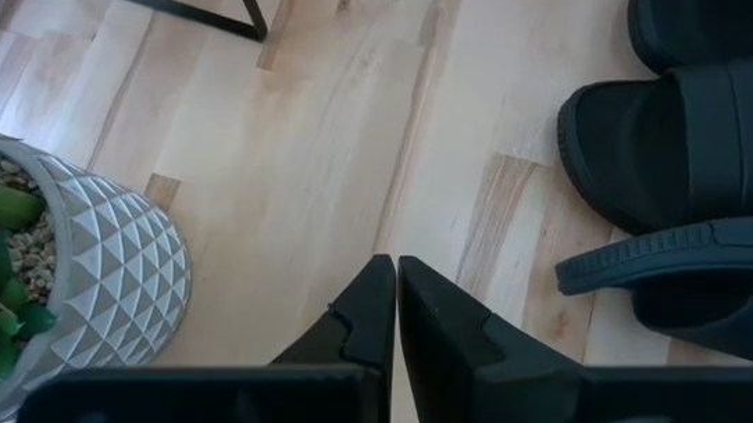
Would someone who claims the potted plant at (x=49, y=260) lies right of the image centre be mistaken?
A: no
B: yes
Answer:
B
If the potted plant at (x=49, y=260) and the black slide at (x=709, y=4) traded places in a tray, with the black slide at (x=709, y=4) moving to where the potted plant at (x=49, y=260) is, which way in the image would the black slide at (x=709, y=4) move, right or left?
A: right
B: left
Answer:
B
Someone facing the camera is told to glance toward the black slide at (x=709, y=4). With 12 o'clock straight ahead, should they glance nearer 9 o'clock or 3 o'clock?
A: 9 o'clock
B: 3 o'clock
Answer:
A
